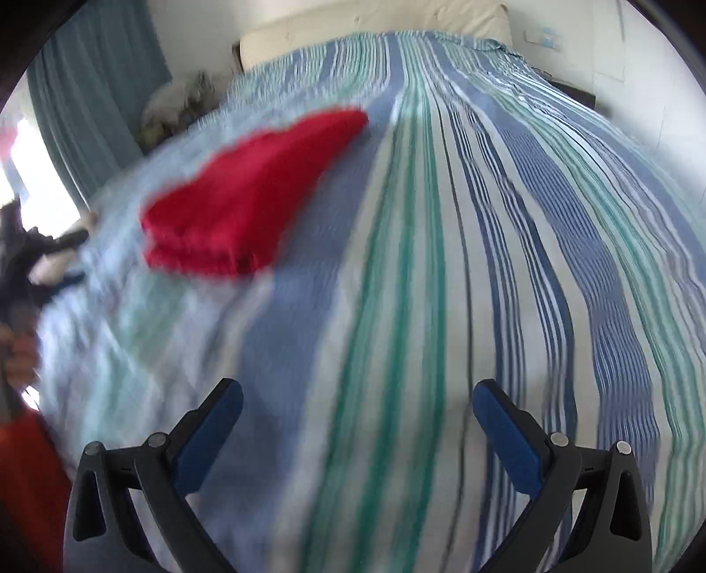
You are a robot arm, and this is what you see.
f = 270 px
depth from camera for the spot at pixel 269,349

0.151 metres

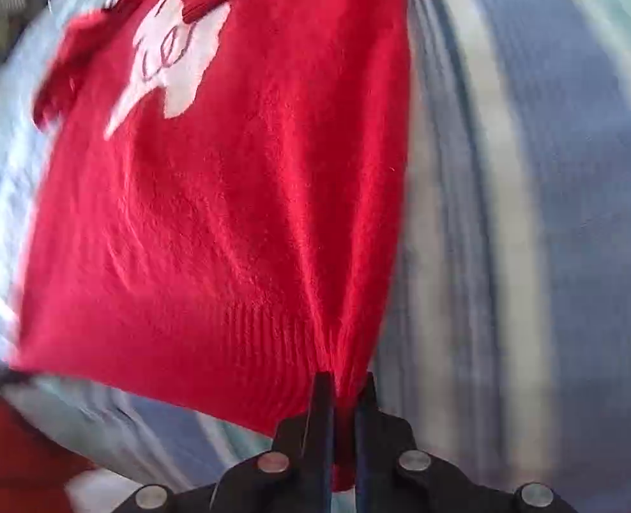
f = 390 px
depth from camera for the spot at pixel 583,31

0.112 metres

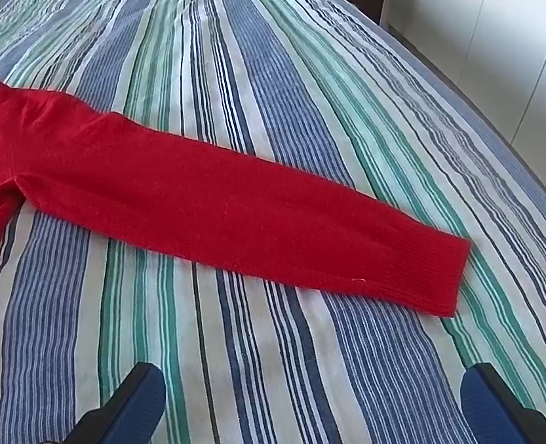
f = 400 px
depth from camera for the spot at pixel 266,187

0.280 metres

